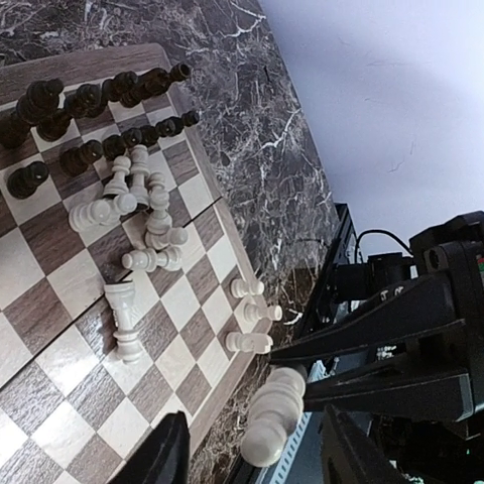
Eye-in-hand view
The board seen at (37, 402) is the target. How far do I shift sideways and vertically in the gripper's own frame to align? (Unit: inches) Aligning the claw with the board seen at (37, 402) in the gripper's own frame takes 4.3 inches left and 1.7 inches down.
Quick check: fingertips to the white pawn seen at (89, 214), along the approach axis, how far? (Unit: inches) Something like 3.6 inches.
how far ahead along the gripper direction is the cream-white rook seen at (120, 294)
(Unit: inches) Around 3.5 inches to go.
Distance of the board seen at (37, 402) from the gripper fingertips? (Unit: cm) 12.1 centimeters away.
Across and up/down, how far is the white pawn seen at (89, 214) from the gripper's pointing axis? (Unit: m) To center the white pawn seen at (89, 214) on the tool axis, the gripper moves 0.083 meters left and 0.034 meters up.
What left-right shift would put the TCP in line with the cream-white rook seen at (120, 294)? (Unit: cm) Probably 7.2 centimeters left.
